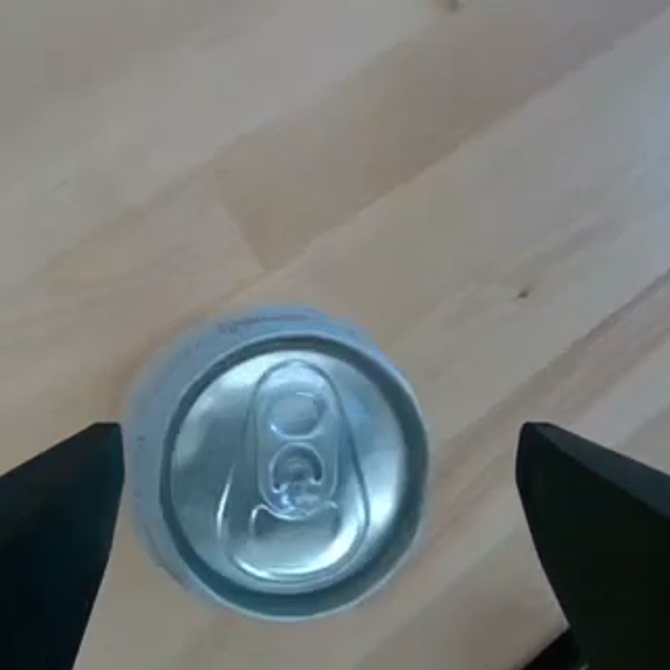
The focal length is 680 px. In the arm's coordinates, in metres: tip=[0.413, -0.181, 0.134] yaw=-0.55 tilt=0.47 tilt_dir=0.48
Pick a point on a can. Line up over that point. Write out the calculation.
Can: at (293, 458)
Where the gripper would land: (281, 439)
Offset right in the picture ≈ 0.002 m
Offset up in the picture ≈ -0.003 m
Picture right, in the arm's axes = (cos(yaw), sin(yaw)) = (cos(-0.55), sin(-0.55)) = (0.853, -0.523)
Picture up, in the arm's axes = (-sin(yaw), cos(yaw)) = (0.523, 0.853)
Move = offset right · picture right + offset up · picture up = 0.002 · (0.853, -0.523) + (-0.003) · (0.523, 0.853) = (0.000, -0.004) m
New position = tip + move = (0.413, -0.181) + (0.000, -0.004) = (0.413, -0.185) m
Length of the move = √(0.000² + (-0.004)²) = 0.004 m
Lined up before moving (within 0.02 m)? 0.004 < 0.02, so yes
